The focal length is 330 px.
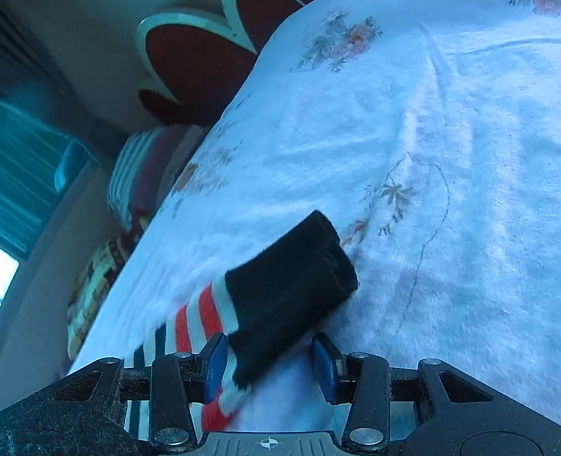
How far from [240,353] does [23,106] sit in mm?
1843

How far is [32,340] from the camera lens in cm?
138.1

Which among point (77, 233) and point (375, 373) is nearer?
point (375, 373)

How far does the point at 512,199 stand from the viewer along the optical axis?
0.353 feet

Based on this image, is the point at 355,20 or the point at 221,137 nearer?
the point at 355,20

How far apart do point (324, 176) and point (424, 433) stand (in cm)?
16.9

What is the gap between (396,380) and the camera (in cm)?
7.8

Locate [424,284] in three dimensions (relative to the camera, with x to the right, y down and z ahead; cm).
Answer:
(5.6, 2.1, 11.8)

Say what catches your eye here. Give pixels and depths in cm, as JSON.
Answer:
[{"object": "black ribbed cuff", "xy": [292, 282], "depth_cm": 15.3}]

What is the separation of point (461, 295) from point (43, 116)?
1881 mm

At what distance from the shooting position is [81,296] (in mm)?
1191

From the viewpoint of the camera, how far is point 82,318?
1.066 meters

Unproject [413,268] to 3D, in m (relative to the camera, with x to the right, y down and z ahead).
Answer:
(0.054, 0.015, 0.125)

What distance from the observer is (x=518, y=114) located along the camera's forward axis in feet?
0.399

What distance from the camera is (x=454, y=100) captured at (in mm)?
156

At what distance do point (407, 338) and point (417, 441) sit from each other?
65 mm

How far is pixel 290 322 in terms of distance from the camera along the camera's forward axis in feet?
0.462

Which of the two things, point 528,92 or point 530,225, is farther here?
point 528,92
